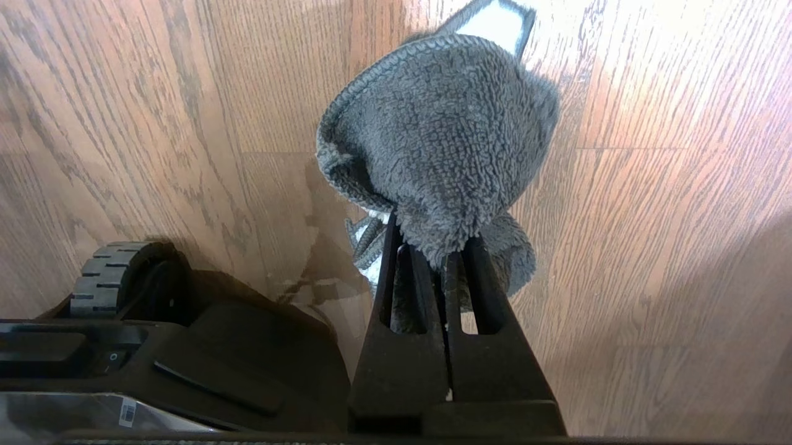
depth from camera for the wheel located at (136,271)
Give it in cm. I'd say 44.3 centimetres.
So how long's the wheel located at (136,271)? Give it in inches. 4.8 inches or so.
